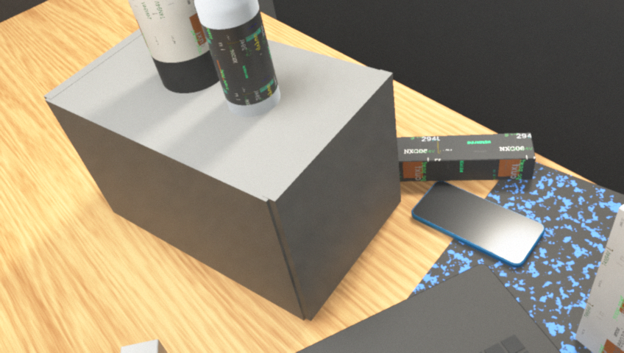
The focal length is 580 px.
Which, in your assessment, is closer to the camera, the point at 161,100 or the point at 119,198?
the point at 161,100

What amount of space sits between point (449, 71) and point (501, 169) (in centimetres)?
63.4

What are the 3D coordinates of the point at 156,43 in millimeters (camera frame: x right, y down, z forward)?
(-156, -133, 578)

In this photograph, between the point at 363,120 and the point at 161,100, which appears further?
the point at 161,100

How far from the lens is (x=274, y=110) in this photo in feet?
1.883

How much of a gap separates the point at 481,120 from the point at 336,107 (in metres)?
0.826

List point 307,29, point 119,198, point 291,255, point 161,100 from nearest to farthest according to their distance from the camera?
point 291,255 → point 161,100 → point 119,198 → point 307,29

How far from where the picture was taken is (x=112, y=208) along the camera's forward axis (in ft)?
2.561

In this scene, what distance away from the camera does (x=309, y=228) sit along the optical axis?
55.3 cm

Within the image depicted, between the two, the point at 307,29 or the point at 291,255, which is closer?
the point at 291,255

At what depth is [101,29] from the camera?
1.165 metres

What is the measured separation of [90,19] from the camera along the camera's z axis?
1202mm

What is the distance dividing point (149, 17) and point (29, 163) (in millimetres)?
462

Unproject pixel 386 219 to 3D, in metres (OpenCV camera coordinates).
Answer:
(0.091, 0.053, 0.706)

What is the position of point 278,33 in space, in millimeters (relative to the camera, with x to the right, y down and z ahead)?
(-61, -260, 1049)

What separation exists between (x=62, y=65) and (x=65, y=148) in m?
0.259

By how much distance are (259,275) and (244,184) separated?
0.483ft

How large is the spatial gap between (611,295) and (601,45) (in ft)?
2.031

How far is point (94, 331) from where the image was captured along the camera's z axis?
26.01 inches

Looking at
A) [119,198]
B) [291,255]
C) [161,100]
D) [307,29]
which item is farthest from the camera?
[307,29]

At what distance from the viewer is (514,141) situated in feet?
2.339

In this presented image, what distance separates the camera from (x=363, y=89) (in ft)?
1.886

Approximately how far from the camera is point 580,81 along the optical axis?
1037 millimetres
